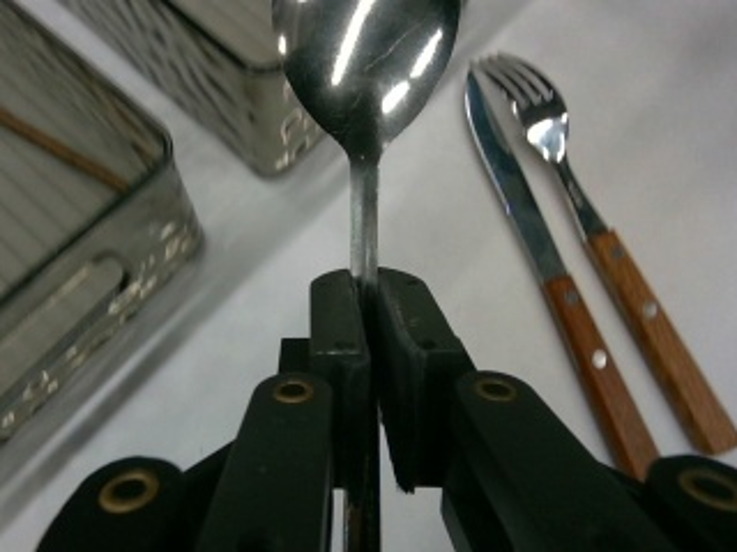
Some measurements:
camera depth of the spoon at <365, 70> (m)	0.086
further back: point <150, 67> or point <44, 465>	point <150, 67>
sensor-to-point <625, 334> distance (m)	0.224
